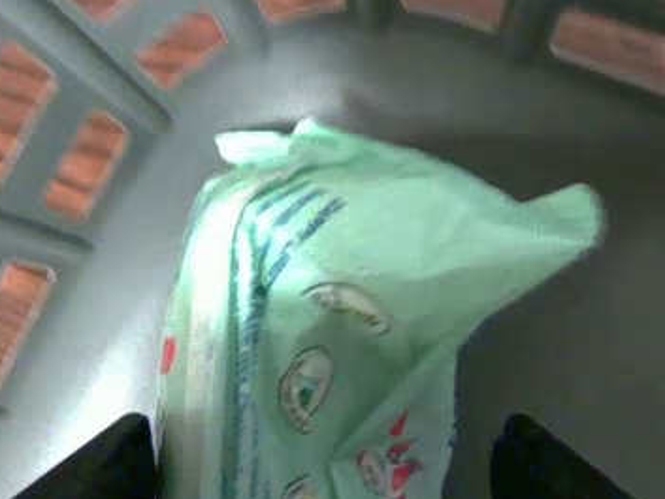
Question: How do point (490,51) and point (419,183) compare, which is closer to the camera? Tell me briefly.
Answer: Looking at point (490,51) and point (419,183), what sits nearer the lens is point (419,183).

Question: How far does the camera sit from point (300,290)? Tell me briefly.
Answer: The camera is separated from point (300,290) by 3.4 in.

Question: Quick check: how far is point (419,183) from point (441,358)? Tell me briefly.
Answer: As the crow flies, point (419,183) to point (441,358) is 1.0 in.

Question: Which of point (57,211) or point (308,358) is the shorter distance from the camera? Tell me briefly.
Answer: Of point (57,211) and point (308,358), the lower depth value goes to point (308,358).

